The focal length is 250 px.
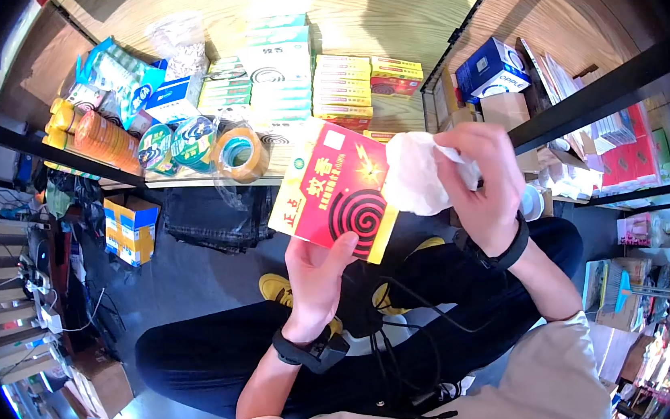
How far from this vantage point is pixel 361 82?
1.730ft

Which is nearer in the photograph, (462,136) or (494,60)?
(462,136)

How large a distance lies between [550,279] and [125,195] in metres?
1.24

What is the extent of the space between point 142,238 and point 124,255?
127 mm

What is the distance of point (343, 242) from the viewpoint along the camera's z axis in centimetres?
26.3

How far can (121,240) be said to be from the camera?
0.64 meters

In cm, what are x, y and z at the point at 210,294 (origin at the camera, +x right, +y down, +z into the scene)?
(-42.2, 28.1, 72.5)

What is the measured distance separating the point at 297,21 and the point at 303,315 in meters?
0.51

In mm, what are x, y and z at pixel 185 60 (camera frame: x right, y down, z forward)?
(-349, -348, 420)

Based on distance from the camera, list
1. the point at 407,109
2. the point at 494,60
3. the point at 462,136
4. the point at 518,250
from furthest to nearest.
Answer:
1. the point at 407,109
2. the point at 494,60
3. the point at 518,250
4. the point at 462,136

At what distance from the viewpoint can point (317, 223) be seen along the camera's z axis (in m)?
0.27

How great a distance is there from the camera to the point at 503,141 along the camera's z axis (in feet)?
0.53

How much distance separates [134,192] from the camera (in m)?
0.72

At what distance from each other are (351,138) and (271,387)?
0.35 metres

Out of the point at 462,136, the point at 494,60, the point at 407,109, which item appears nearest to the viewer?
the point at 462,136

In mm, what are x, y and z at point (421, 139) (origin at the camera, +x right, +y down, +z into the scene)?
(83, -69, 223)

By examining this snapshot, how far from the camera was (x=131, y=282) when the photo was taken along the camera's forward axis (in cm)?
71.7

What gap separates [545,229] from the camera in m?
0.29

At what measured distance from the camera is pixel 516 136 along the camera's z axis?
0.27 m

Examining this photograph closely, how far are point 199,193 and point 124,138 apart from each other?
331 mm

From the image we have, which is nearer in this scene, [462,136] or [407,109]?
[462,136]

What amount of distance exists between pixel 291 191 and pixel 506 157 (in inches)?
8.36
